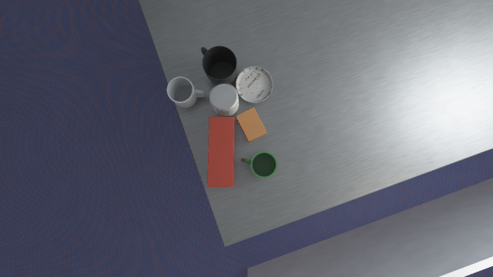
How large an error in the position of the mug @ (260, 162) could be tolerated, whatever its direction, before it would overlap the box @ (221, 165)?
19mm.
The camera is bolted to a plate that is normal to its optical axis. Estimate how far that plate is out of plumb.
85 deg.
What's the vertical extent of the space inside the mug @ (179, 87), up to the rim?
81mm.
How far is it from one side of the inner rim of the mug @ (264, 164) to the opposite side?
62mm.
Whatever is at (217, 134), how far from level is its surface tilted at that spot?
0 deg.
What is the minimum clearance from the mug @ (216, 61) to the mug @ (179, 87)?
33mm.
